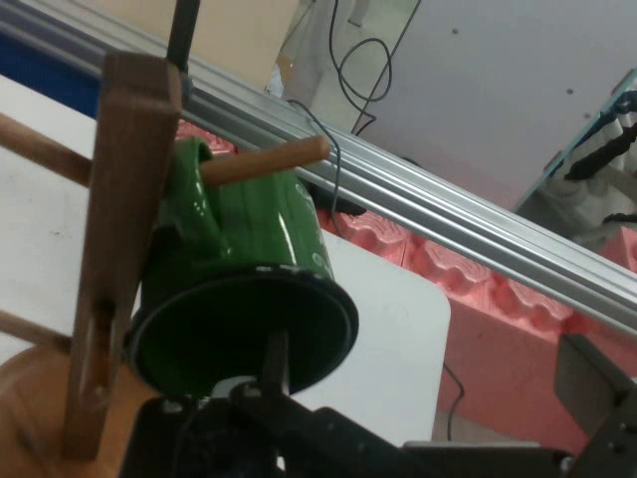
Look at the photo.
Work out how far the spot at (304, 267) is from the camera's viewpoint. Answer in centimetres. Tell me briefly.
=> Relative to the camera, the spot at (304, 267) sits at a depth of 21.8 centimetres.
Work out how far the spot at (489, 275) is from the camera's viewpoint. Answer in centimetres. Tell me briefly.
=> Relative to the camera, the spot at (489, 275) sits at a depth of 97.0 centimetres.
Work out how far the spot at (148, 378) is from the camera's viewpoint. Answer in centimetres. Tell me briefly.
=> Relative to the camera, the spot at (148, 378) sits at a depth of 24.1 centimetres.
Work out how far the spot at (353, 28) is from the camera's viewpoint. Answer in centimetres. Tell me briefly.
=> Relative to the camera, the spot at (353, 28) sits at a depth of 194.8 centimetres.
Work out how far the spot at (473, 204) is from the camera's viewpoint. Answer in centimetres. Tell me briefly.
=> Relative to the camera, the spot at (473, 204) sits at a depth of 81.8 centimetres.
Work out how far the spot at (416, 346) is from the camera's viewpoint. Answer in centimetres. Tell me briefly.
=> Relative to the camera, the spot at (416, 346) sits at a depth of 55.4 centimetres.
